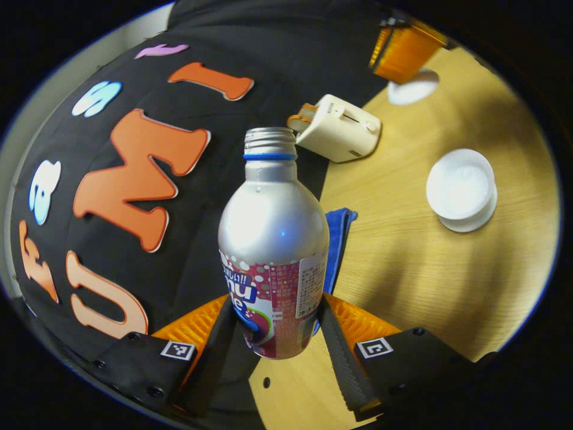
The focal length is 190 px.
What distance is the wooden table @ (406, 263) from the camera at in inches? Number only.
7.5
From the wooden table @ (406, 263), how far is pixel (261, 105) in inches? Number only.
22.1
From where this photo was taken, how far away is pixel (360, 210) in inches? Number only.
13.2
Please verify whether the lens is less than 6 in from pixel (412, 135).
No
how far away is pixel (261, 105) from the camera in this shot
(in inches) Number only.
18.7
From the camera's point of view, is pixel (366, 321) or pixel (282, 100) farther away?
pixel (282, 100)
Work out how far pixel (173, 165) is from the camera's viewpoint. (in inches) Number only.
14.2
